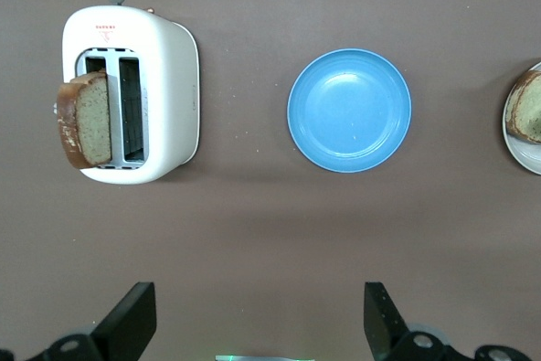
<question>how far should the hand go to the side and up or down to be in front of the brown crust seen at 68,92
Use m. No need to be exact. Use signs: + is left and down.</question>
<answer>[0.22, -0.11]</answer>
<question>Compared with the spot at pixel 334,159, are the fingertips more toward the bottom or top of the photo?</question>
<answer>bottom</answer>
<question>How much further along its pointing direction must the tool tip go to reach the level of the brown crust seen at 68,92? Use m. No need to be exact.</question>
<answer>0.22</answer>
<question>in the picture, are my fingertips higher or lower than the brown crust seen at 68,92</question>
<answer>lower</answer>
